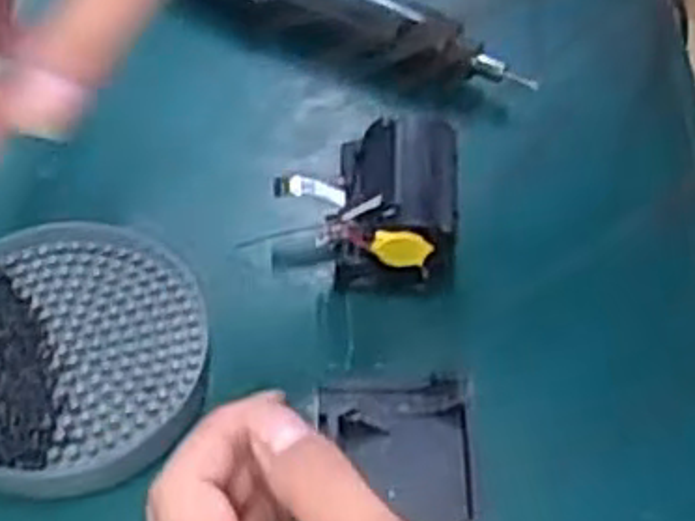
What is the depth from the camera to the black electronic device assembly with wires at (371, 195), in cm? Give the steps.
Opposite edges: (274, 194), (457, 194)
True size across the view ≈ 8.0 cm
Apparent size = 457 − 274 = 183 px
Focal length ≈ 1160 px
Distance from the camera = focal length × true size / apparent size = 1160 × 8.0 / 183 = 50.7 cm
